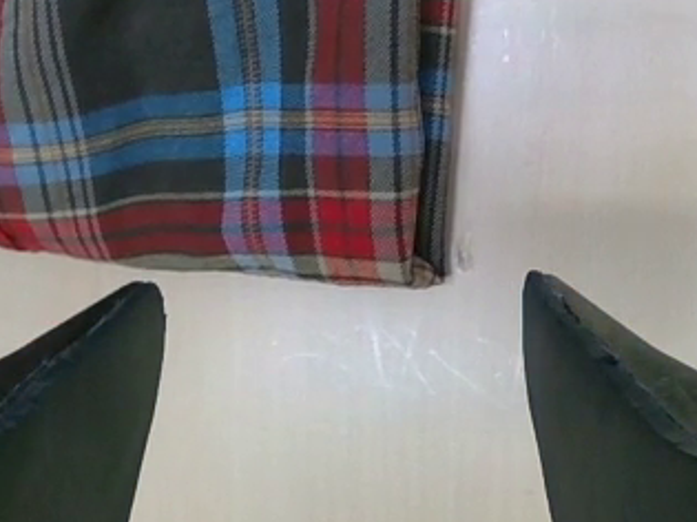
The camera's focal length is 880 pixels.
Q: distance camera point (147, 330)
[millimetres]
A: I'd say 140 millimetres.
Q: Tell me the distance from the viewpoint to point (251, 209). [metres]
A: It's 0.26 metres away.
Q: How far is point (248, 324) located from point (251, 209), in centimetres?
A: They're about 5 centimetres apart.
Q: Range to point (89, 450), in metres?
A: 0.11 metres, roughly.
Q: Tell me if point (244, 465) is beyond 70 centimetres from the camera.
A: no
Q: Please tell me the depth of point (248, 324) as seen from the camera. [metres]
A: That's 0.30 metres.
